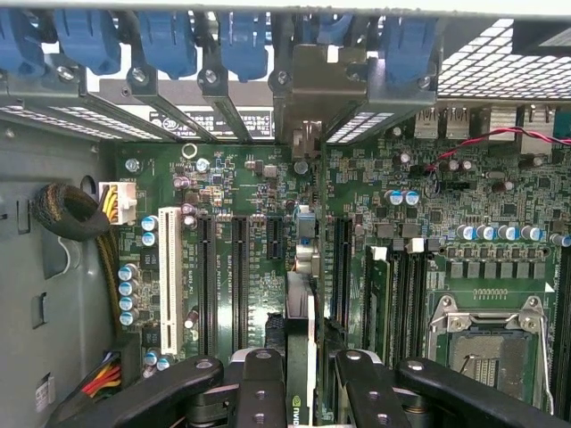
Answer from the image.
- farther one between the spot at pixel (231, 93) and the processor socket at (486, 343): processor socket at (486, 343)
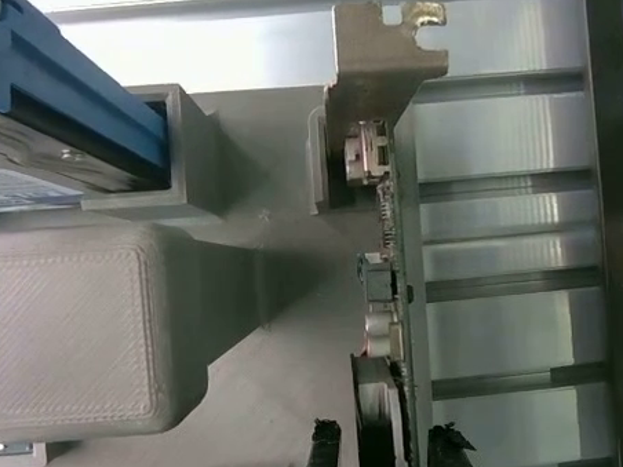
- farther one between the gpu at (386, 298) and the spot at pixel (241, 448): spot at pixel (241, 448)
